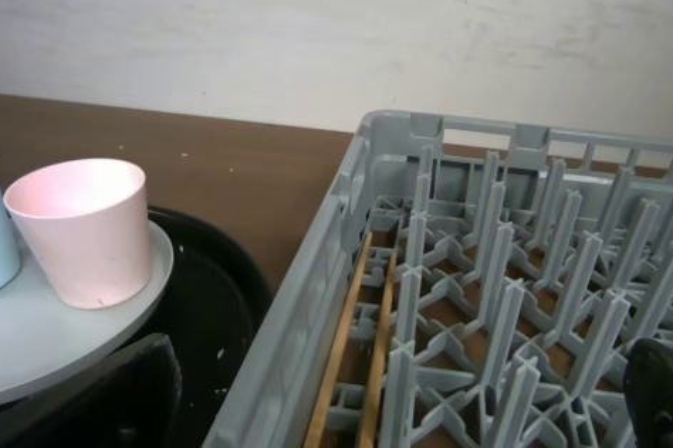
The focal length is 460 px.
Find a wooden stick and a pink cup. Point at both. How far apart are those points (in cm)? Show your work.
Wooden stick: pixel (321, 407), depth: about 24.8 cm
Pink cup: pixel (75, 202), depth: about 32.0 cm
Difference across the image: about 21.4 cm
Depth difference = 32.0 - 24.8 = 7.2 cm
Straight-line distance = sqrt(difference across the image^2 + depth difference^2) = sqrt(21.4^2 + 7.2^2) = 22.6 cm
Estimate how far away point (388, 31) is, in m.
0.566
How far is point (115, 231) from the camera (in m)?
0.286
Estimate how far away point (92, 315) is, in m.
0.312
